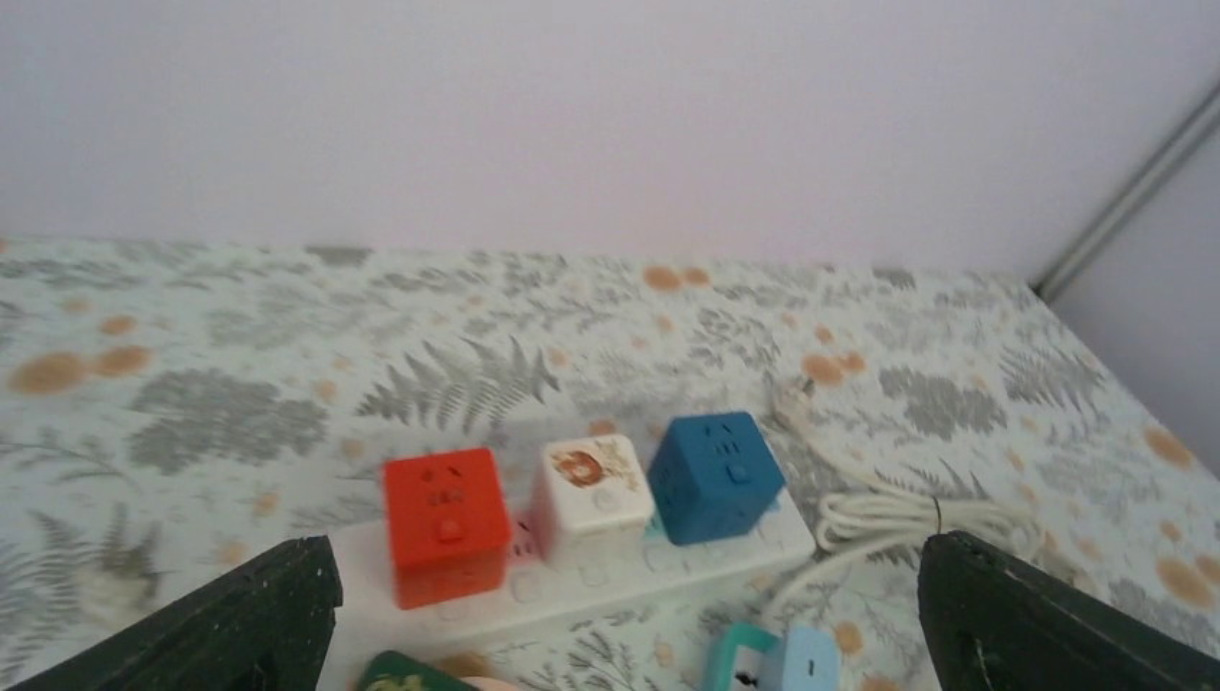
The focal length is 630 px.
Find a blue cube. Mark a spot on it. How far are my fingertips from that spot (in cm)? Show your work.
Where the fingertips would meet: at (624, 569), depth ≈ 9.5 cm
Blue cube: at (714, 471), depth ≈ 36.8 cm
Ahead = object depth - fingertip depth = 36.8 - 9.5 = 27.3 cm
Right of the fingertips ≈ 5.8 cm
Down from the fingertips ≈ 4.1 cm
Straight-line distance = √(ahead² + right² + down²) = √(27.3² + 5.8² + 4.1²) = 28.2 cm
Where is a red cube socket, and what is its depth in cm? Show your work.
Position in the image: (446, 511)
Edges: (437, 454), (457, 596)
Size in pixels = √((457 - 437)² + (596 - 454)²) = 143 px
Physical size ≈ 7.7 cm
Depth = focal length · physical size / size in pixels = 630 · 7.7 / 143 = 33.9 cm
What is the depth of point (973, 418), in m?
0.589
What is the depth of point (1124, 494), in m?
0.556
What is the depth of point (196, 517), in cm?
37.6
